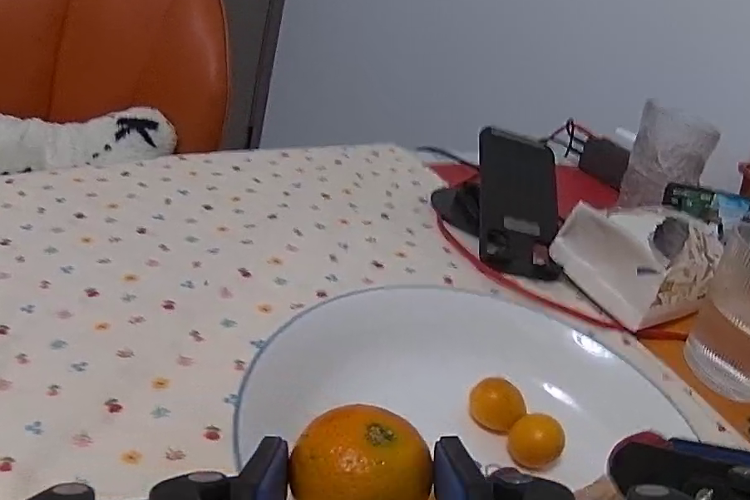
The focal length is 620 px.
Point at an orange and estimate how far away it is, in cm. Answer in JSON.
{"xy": [359, 472], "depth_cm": 14.0}
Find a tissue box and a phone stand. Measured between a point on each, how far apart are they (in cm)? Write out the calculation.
Tissue box: at (629, 264), depth ≈ 37.6 cm
Phone stand: at (517, 206), depth ≈ 43.4 cm
Difference across the image ≈ 7.6 cm
Depth difference = 43.4 - 37.6 = 5.8 cm
Straight-line distance = sqrt(difference across the image^2 + depth difference^2) = sqrt(7.6^2 + 5.8^2) = 9.6 cm
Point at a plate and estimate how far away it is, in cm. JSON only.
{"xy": [372, 331], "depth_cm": 28.4}
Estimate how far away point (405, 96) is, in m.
1.282
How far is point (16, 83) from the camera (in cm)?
63.4
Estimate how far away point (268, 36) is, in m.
1.675
